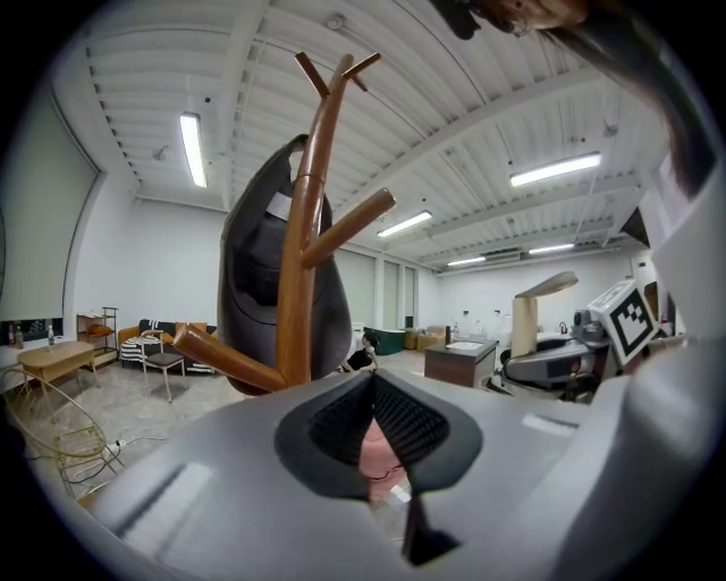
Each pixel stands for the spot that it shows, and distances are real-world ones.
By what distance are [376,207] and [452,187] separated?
2.81 m

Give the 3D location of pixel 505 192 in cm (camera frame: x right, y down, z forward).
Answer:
(217.5, -150.7, 201.7)

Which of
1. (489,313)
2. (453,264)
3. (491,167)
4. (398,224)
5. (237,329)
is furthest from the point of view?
(453,264)

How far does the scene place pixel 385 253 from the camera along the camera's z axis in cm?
462.2

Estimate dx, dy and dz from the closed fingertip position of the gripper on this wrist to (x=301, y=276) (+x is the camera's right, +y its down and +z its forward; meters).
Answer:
(-0.065, -0.064, 0.034)

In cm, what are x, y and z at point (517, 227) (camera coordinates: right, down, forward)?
(331.2, -133.5, 288.4)

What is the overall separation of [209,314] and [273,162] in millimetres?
3202

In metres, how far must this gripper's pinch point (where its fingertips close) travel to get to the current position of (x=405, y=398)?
0.04

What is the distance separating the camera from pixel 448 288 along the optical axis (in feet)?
17.16

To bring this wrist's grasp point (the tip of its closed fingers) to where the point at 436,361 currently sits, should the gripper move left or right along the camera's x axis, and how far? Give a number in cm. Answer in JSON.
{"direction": "right", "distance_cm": 59.1}

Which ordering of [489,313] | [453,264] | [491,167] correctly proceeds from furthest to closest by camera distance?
[453,264] > [489,313] > [491,167]

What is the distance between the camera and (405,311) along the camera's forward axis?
4.78 meters

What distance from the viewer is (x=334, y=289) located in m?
0.20

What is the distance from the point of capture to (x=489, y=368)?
1.37 metres

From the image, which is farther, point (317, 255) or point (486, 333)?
point (486, 333)

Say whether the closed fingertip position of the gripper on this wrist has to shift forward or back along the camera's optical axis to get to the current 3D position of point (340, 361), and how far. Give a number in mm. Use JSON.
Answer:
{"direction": "forward", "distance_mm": 67}

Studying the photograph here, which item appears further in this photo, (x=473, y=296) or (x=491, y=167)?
(x=473, y=296)

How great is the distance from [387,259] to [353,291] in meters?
1.39

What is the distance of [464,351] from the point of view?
1.27m

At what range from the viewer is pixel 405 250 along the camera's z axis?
4670 mm

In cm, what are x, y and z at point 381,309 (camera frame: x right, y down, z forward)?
(40.3, 54.0, 439.0)

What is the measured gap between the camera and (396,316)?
15.591 ft

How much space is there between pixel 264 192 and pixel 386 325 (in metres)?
4.54

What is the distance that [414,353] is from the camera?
386.1cm

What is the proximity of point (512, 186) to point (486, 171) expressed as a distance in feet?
1.98

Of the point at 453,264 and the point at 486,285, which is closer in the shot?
the point at 486,285

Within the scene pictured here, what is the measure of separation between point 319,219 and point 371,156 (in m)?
2.18
